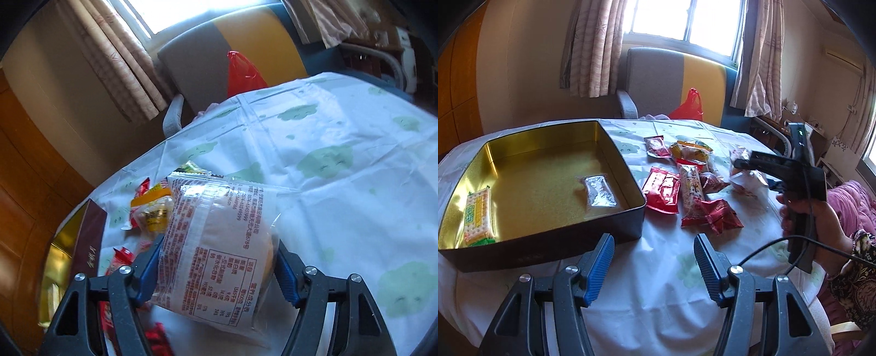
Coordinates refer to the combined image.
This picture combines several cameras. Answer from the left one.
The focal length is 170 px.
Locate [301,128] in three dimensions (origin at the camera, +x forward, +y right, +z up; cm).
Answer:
(19.8, 11.6, 8.6)

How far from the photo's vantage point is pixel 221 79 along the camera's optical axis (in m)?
0.787

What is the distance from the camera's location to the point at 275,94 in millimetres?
297

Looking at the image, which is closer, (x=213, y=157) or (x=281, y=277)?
(x=281, y=277)

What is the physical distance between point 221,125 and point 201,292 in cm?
28.6

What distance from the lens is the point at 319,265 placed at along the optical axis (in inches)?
3.85

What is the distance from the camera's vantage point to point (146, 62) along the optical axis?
737mm

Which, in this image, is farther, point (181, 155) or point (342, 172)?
point (181, 155)

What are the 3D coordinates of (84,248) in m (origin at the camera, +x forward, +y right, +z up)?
(0.204, -0.222, -0.094)

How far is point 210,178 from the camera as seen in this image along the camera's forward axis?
0.115 meters

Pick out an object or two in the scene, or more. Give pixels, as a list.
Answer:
- clear-and-white printed bun packet [216,241]

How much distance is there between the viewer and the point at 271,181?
166 mm

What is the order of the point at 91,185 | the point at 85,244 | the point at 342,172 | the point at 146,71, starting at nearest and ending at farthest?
the point at 342,172 → the point at 85,244 → the point at 146,71 → the point at 91,185

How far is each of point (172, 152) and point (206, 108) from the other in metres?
0.688

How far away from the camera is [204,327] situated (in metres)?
0.102

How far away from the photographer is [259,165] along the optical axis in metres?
0.189

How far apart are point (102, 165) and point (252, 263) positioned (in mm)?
1798

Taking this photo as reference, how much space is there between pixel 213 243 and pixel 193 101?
95.1 cm
